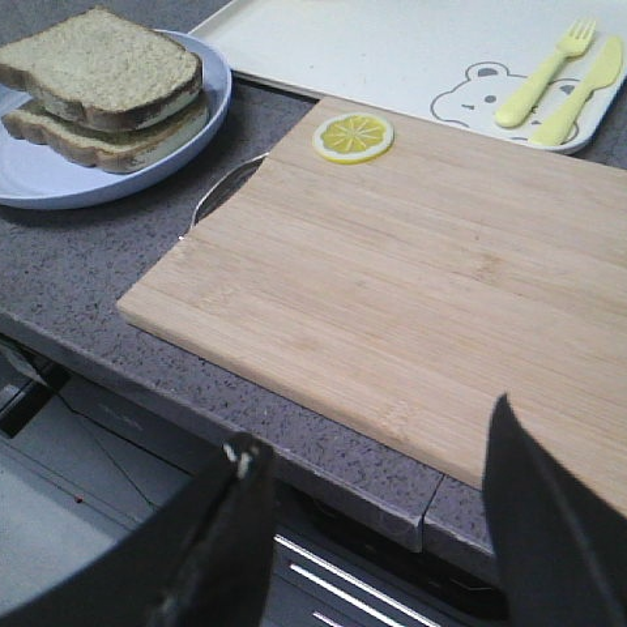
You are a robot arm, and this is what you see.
Depth of the cutting board at (x=457, y=271) from the viewer (centimetres)? Tell me briefly. Answer: Roughly 37.8 centimeters from the viewpoint.
sideways offset the cutting board at (x=457, y=271) vs gripper
(Unit: centimetres) Tell me briefly. Answer: Probably 5.2 centimeters to the right.
